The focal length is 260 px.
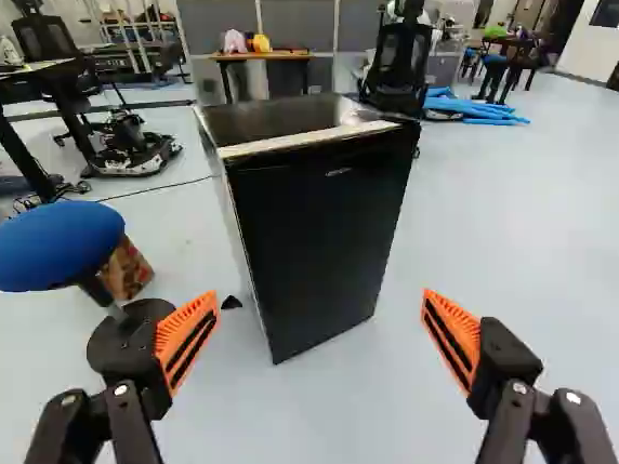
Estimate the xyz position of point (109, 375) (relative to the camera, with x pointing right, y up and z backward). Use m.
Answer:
(-0.080, -0.058, -0.103)

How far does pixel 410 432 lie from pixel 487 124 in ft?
11.581

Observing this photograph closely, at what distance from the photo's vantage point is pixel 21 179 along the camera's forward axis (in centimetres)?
214.8

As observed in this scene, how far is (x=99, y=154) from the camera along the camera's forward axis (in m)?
2.137

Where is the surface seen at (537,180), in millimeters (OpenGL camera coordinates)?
(1836, 419, -2015)

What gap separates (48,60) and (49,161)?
3.307ft

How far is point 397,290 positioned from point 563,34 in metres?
8.255

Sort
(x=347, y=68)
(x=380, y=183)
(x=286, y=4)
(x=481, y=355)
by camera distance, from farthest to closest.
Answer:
(x=347, y=68)
(x=286, y=4)
(x=380, y=183)
(x=481, y=355)

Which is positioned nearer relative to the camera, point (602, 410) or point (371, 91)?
point (602, 410)

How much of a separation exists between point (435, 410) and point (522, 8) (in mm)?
9383

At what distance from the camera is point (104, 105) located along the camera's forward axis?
385.7 centimetres

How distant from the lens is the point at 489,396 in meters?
0.106

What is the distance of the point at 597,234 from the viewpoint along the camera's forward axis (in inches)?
58.45

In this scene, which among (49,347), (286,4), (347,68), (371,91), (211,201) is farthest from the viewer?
(347,68)

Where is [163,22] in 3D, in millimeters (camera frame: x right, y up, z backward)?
(-2970, 4290, -5403)

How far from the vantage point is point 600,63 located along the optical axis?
4741 millimetres

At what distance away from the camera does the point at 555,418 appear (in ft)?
0.306

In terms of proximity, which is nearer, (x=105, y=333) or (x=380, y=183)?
(x=380, y=183)

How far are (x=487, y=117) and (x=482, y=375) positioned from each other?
12.888 feet

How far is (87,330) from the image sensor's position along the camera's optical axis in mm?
1086

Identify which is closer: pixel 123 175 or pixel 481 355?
pixel 481 355

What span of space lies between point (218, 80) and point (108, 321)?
9.886ft

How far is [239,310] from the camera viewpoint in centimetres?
113.9
